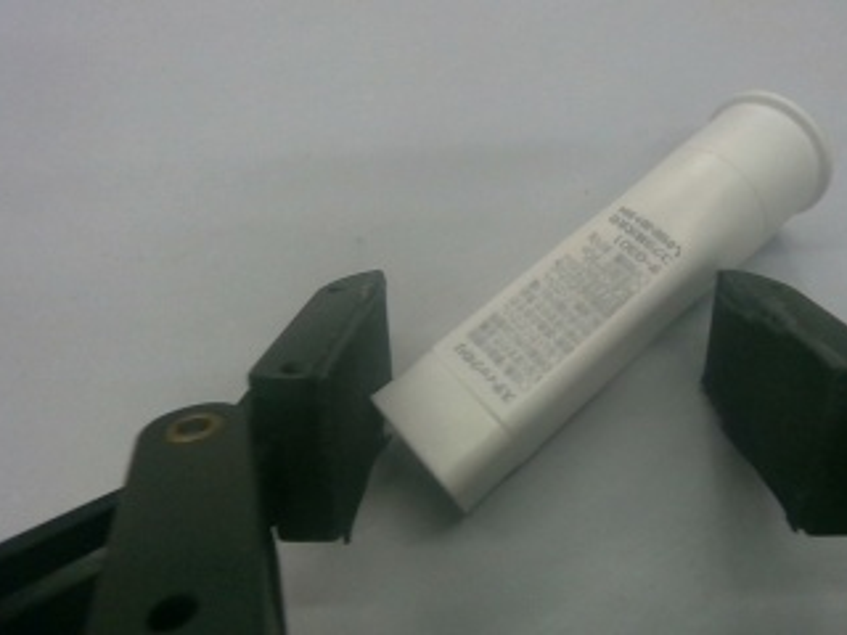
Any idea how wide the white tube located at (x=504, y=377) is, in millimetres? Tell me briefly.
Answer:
The white tube located at (x=504, y=377) has a width of 20 millimetres.
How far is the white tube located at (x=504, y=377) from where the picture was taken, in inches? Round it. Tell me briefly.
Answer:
The depth of the white tube located at (x=504, y=377) is 3 inches.
